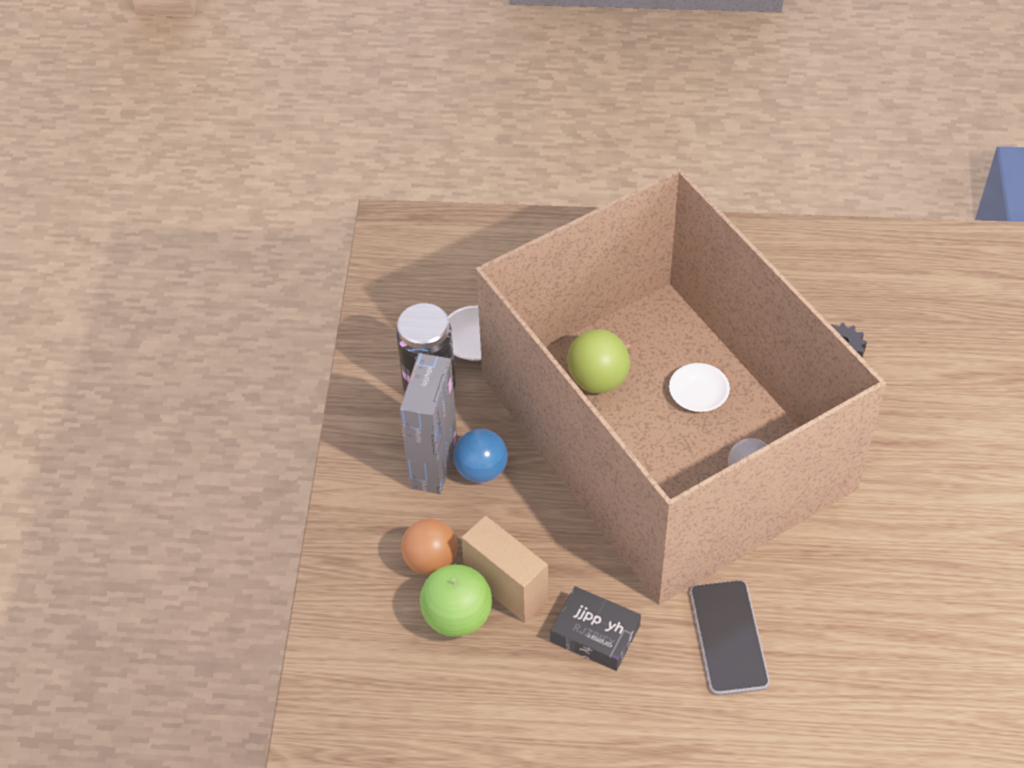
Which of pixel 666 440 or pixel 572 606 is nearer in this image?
pixel 572 606

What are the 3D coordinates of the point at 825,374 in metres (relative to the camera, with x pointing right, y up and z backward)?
(0.374, 0.011, -1.993)

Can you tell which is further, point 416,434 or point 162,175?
point 162,175

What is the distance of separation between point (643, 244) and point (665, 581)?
46.7cm

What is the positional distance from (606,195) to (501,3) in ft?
2.111

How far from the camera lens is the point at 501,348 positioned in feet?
6.739

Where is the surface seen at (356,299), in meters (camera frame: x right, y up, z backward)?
(-0.211, 0.115, -2.262)

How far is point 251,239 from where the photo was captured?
11.210ft

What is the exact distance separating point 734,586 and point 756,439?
190 mm

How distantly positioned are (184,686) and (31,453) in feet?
1.937

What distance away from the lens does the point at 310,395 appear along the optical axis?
125.06 inches

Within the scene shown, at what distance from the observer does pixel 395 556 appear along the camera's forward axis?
2020 mm

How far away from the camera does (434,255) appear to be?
2306 mm

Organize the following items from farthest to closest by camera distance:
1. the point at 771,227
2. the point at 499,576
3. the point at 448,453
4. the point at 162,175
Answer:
the point at 162,175, the point at 771,227, the point at 448,453, the point at 499,576

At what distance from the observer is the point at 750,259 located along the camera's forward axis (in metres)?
2.027

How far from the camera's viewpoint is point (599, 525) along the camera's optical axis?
6.668 feet

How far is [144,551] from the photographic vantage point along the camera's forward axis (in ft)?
9.770
